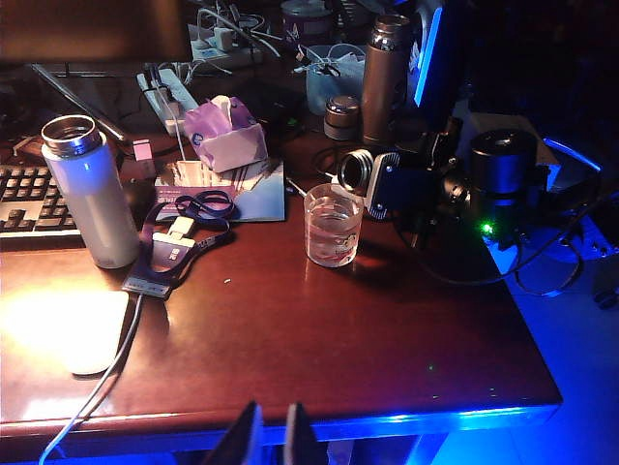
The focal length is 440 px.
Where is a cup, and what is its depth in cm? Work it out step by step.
Position in the image: (334, 210)
Edge pixels: (333, 184), (333, 266)
Span in pixels = 266 - 184 = 82 px
Physical span: about 11.6 cm
Distance = focal length * physical span / span in pixels = 440 * 11.6 / 82 = 62.2 cm
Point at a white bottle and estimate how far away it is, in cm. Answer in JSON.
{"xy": [75, 150], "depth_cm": 47.9}
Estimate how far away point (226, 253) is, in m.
0.63
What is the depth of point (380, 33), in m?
0.72
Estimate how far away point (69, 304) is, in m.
0.56
